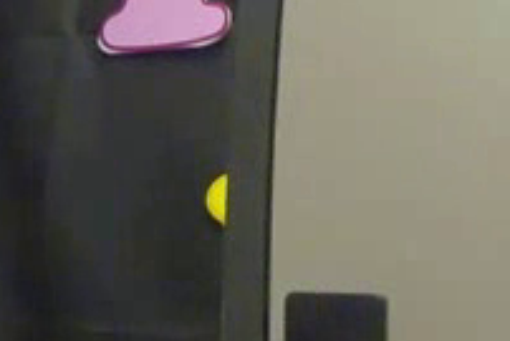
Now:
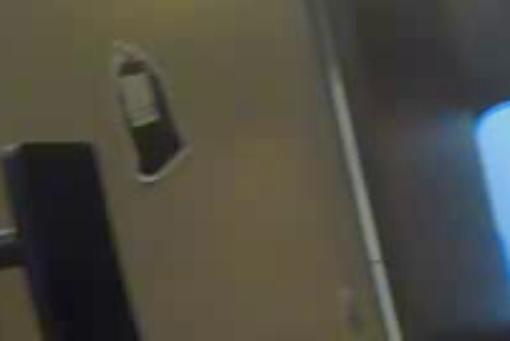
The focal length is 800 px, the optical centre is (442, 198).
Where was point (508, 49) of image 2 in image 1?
out of view
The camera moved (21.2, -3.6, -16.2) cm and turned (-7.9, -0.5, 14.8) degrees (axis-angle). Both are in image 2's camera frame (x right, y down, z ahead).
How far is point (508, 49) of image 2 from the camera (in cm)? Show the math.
In image 1: out of view, so can't triangulate
Estimated depth ≈ 88.7 cm
